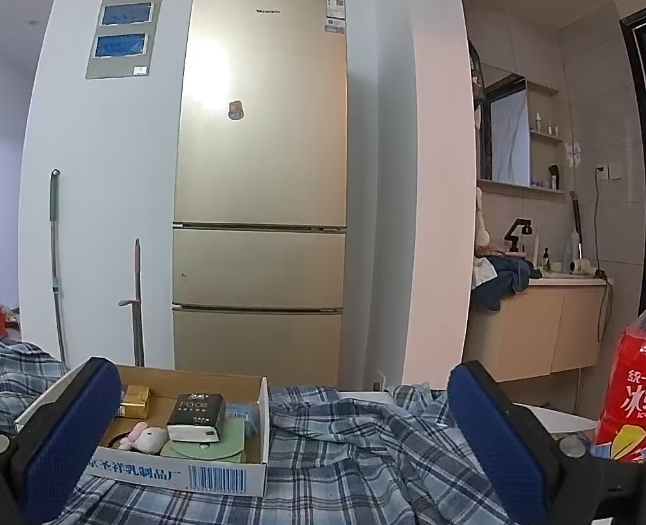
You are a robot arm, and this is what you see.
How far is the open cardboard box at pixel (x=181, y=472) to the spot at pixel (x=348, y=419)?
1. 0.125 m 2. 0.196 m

2.

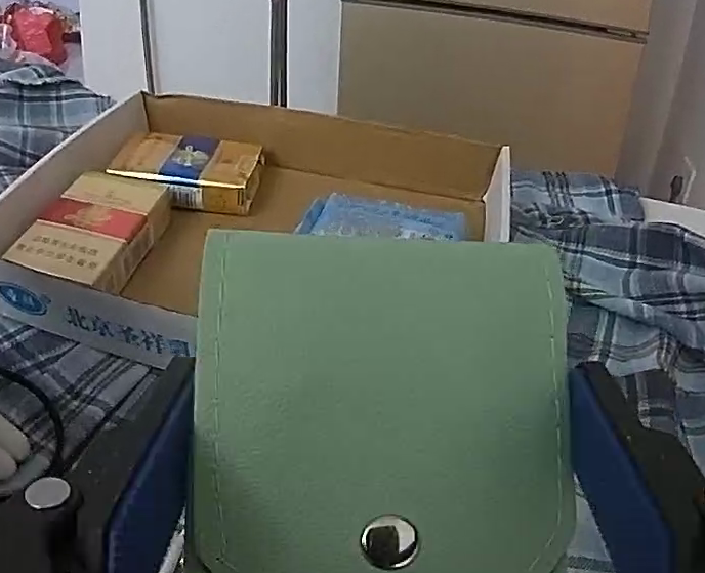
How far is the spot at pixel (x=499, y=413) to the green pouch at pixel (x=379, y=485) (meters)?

0.025 m

